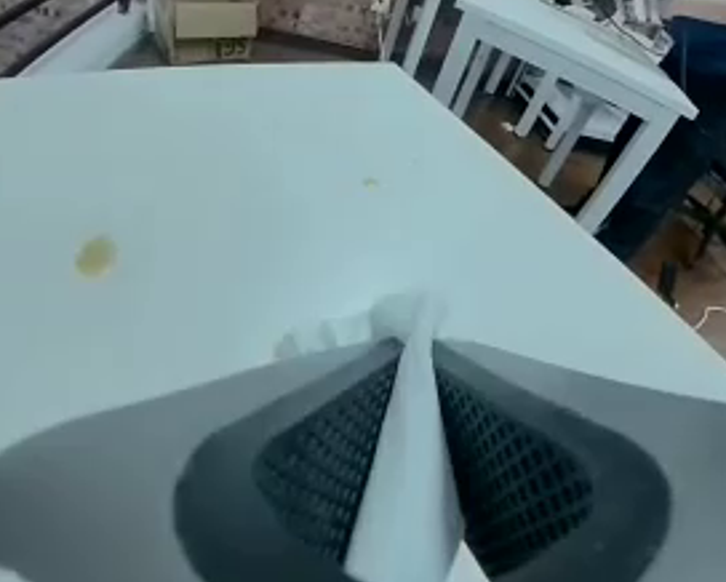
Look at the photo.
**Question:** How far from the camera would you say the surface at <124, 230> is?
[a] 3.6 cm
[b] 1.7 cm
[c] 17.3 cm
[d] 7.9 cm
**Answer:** [c]

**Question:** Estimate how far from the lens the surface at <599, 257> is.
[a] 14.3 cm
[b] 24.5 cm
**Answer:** [b]

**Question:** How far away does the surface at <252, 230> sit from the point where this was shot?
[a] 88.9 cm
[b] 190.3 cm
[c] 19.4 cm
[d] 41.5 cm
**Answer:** [c]

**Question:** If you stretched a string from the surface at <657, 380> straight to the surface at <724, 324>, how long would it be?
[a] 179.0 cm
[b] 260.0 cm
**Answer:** [a]

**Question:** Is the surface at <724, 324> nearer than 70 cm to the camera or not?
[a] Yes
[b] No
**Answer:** [b]

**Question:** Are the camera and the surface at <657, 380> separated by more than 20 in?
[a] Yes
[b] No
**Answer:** [b]

